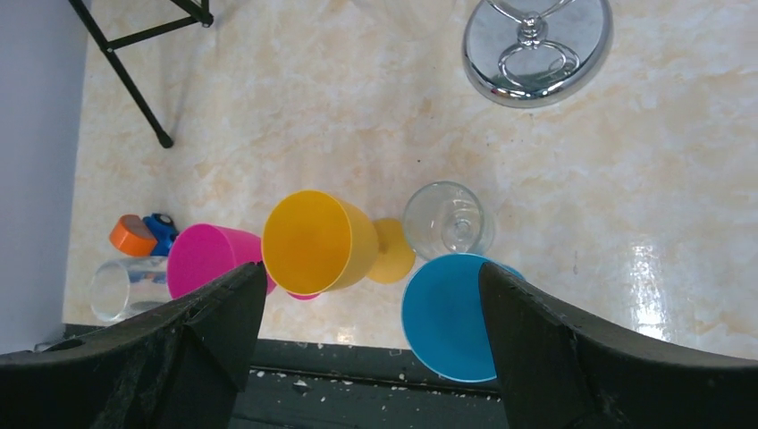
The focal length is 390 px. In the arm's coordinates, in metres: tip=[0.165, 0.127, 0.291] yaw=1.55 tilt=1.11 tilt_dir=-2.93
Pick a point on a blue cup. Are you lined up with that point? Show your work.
Blue cup: pixel (443, 317)
Spot straight below the gripper: (449, 279)
Offset right in the picture ≈ -0.006 m
Offset up in the picture ≈ -0.026 m
Picture right, in the arm's axes = (cos(yaw), sin(yaw)) = (cos(1.55), sin(1.55)) = (0.021, 1.000)
Picture up, in the arm's axes = (-sin(yaw), cos(yaw)) = (-1.000, 0.021)
Move = offset right * picture right + offset up * picture up = -0.006 * (0.021, 1.000) + (-0.026) * (-1.000, 0.021) = (0.026, -0.007) m
Target = tip + move = (0.165, 0.127) + (0.026, -0.007) = (0.191, 0.120) m
Length of the move = sqrt(0.026^2 + (-0.007)^2) = 0.027 m
Lined up (within 0.02 m)? 0.027 >= 0.02, so no
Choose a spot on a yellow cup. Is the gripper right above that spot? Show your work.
Yellow cup: pixel (324, 245)
Spot straight below the gripper: (449, 279)
Offset right in the picture ≈ -0.113 m
Offset up in the picture ≈ 0.030 m
Picture right, in the arm's axes = (cos(yaw), sin(yaw)) = (cos(1.55), sin(1.55)) = (0.021, 1.000)
Picture up, in the arm's axes = (-sin(yaw), cos(yaw)) = (-1.000, 0.021)
Move = offset right * picture right + offset up * picture up = -0.113 * (0.021, 1.000) + 0.030 * (-1.000, 0.021) = (-0.032, -0.112) m
Target = tip + move = (0.165, 0.127) + (-0.032, -0.112) = (0.133, 0.015) m
Length of the move = sqrt((-0.032)^2 + (-0.112)^2) = 0.116 m
Lined up (within 0.02 m)? 0.116 >= 0.02, so no
